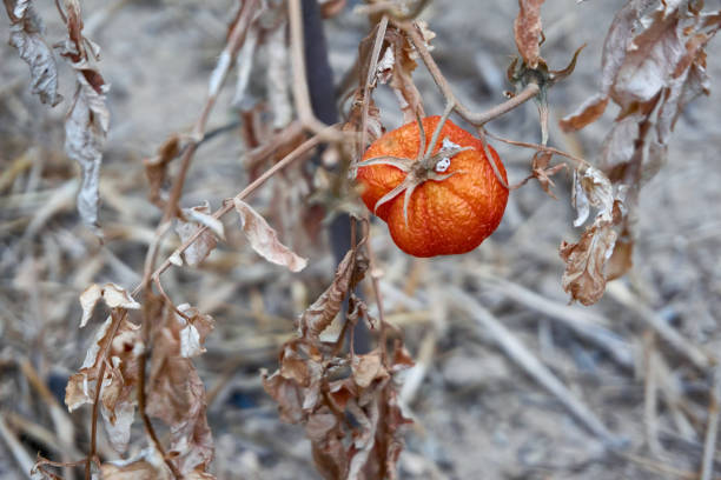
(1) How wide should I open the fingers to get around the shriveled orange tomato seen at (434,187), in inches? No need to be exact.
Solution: 2 inches
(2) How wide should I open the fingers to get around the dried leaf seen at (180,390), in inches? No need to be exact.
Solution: 1 inch
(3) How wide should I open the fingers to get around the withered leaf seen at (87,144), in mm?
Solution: 18 millimetres
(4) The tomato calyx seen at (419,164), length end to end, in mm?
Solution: 49 millimetres
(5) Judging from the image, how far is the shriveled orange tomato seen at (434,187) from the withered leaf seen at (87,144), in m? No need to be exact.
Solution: 0.17 metres
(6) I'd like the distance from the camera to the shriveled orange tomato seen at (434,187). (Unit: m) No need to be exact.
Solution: 0.39 metres
